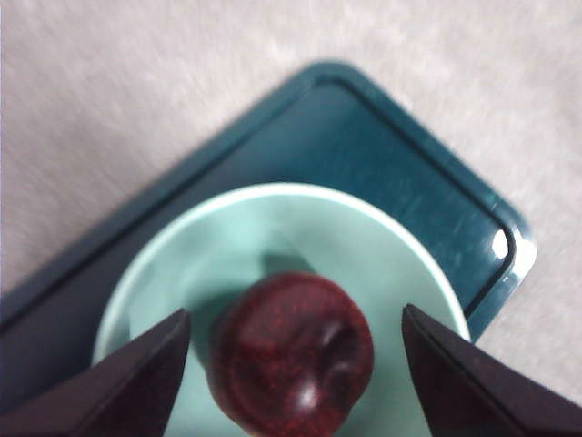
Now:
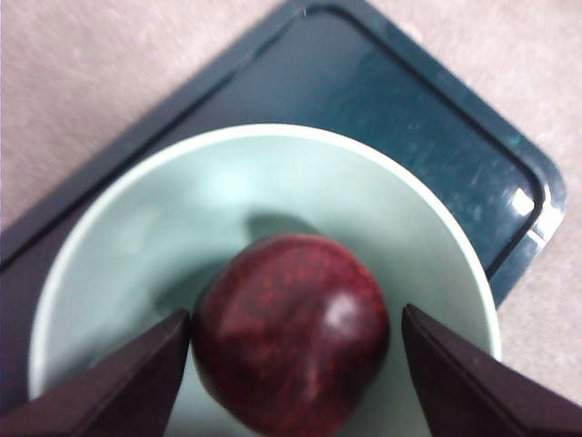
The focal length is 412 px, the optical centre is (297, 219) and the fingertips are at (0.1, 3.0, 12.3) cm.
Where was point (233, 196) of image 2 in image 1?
[251, 240]
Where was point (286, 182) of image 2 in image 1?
[296, 231]
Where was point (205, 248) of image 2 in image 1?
[223, 280]
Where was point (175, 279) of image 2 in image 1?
[196, 305]
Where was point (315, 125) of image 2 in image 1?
[320, 182]
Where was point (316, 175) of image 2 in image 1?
[322, 226]
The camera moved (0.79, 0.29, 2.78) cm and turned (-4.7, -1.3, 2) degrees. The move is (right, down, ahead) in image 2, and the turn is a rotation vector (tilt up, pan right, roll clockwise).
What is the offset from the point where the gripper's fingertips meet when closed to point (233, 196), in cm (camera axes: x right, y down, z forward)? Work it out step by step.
Same point in image 1: (251, 240)
Lens distortion: small
Without the rotation = (251, 240) rotated by (4.7, 1.3, -2) degrees = (261, 208)
Disparity in x = 261 - 233 = 28 px
Pixels from centre = 261 - 297 = -36 px
Depth = (focal length · move right - pixels from centre · move ahead) / disparity = (412 · 0.79 - (-36) · 2.78) / 28 = (325.48 - (-100.08)) / 28 = 425.56 / 28 = 15.2 cm
Right of the camera = (x - centre x) · depth / focal length = (233 - 297) · 15.2 / 412 = -2.4 cm
Down from the camera = (y - centre y) · depth / focal length = (196 - 219) · 15.2 / 412 = -0.8 cm
Offset = (right, down, depth) - fingertips = (-2.4, -0.8, 15.2) - (0.1, 3.0, 12.3) = (-2.5, -3.8, 2.9) cm
If I closed now, would that point be between the fingertips? no
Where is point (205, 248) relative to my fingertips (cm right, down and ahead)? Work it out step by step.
Same point in image 1: (223, 280)
Lens distortion: small
Without the rotation = (223, 280) rotated by (4.7, 1.3, -2) degrees = (235, 248)
Disparity in x = 235 - 205 = 30 px
Pixels from centre = 235 - 297 = -62 px
Depth = (focal length · move right - pixels from centre · move ahead) / disparity = (412 · 0.79 - (-62) · 2.78) / 30 = (325.48 - (-172.36)) / 30 = 497.84 / 30 = 16.6 cm
Right of the camera = (x - centre x) · depth / focal length = (205 - 297) · 16.6 / 412 = -3.7 cm
Down from the camera = (y - centre y) · depth / focal length = (248 - 219) · 16.6 / 412 = 1.2 cm
Offset = (right, down, depth) - fingertips = (-3.7, 1.2, 16.6) - (0.1, 3.0, 12.3) = (-3.8, -1.8, 4.3) cm
If I closed now, would that point be between the fingertips? no
